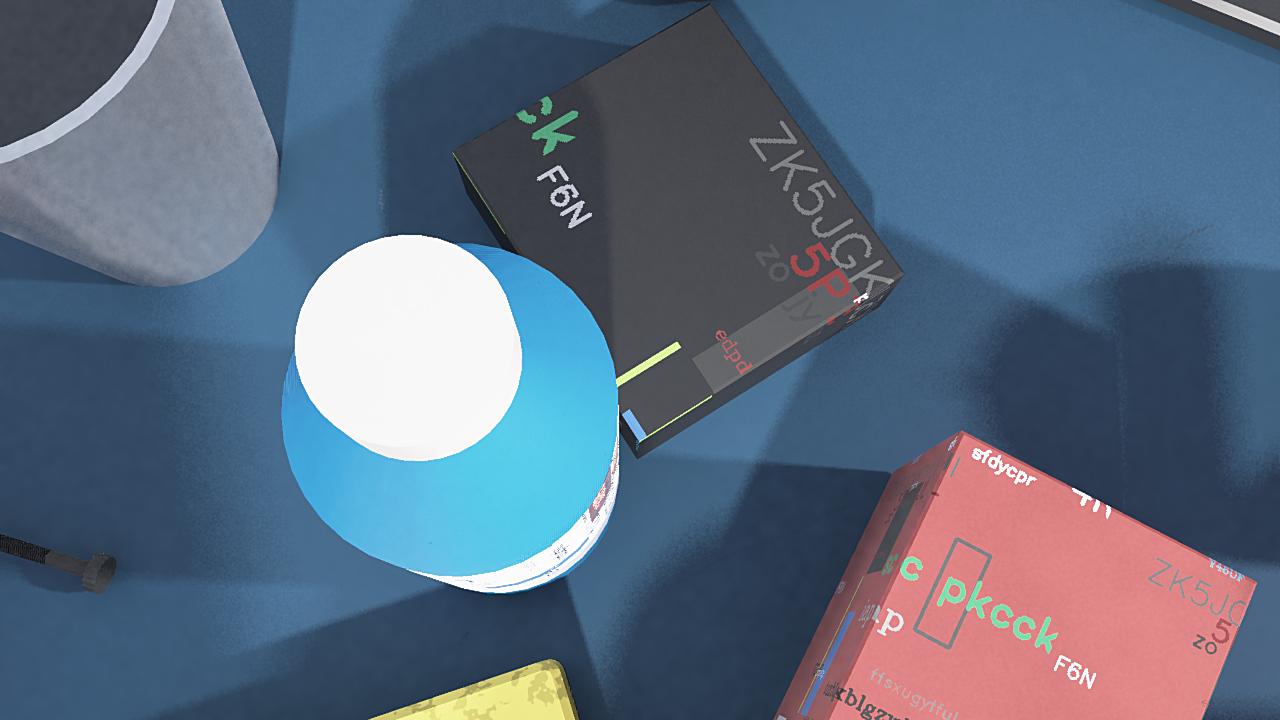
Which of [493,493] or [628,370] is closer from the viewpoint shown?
[493,493]

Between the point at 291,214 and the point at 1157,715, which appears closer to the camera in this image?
the point at 1157,715

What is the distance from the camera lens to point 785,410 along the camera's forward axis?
0.31m

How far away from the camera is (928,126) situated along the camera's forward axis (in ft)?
1.07

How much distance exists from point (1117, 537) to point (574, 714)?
125 millimetres

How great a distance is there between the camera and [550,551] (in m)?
0.22

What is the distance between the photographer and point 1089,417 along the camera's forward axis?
0.31 meters

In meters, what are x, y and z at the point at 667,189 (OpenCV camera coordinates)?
(0.007, -0.042, 0.288)

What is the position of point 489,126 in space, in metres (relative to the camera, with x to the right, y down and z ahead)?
(-0.042, -0.065, 0.325)

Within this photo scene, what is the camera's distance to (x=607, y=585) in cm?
29.6

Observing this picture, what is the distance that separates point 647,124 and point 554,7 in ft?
0.21

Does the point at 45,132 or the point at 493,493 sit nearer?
the point at 493,493

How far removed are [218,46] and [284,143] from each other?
7.9cm

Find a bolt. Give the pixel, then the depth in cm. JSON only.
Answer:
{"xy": [89, 570], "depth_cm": 28.5}

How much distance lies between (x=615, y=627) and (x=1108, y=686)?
0.12 meters

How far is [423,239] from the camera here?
164mm

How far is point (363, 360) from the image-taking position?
160mm

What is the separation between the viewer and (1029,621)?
9.19 inches

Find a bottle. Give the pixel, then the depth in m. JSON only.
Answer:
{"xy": [454, 413], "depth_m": 0.158}
